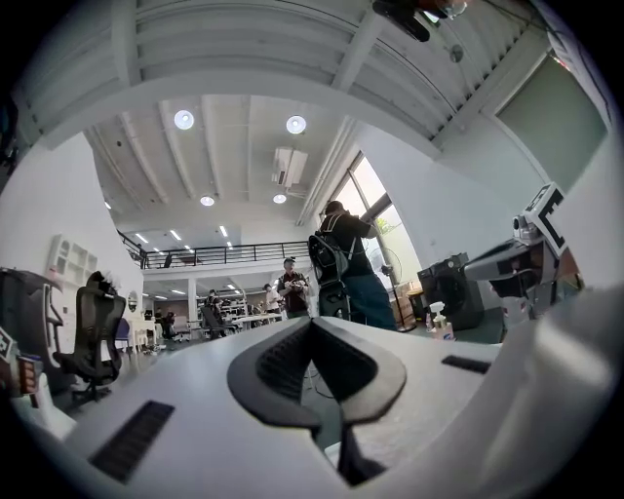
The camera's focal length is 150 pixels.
What's the depth of point x=397, y=134 in this frame (m)? Roughly is fine.
1.4 m

What is the distance between the camera and point x=294, y=227 (m)? Roughly is fine.
7.2 m

I'm wondering how far point x=294, y=227 is from point x=397, y=134. (in m) Roughly is fine.
6.1 m

When you look at this picture and think about how far things are from the camera, which would you say is nearer, point x=201, y=130 or point x=296, y=215?
point x=201, y=130

Along the viewing direction, how far away is point x=253, y=240 (m)? Roughly is fine.
6.3 m

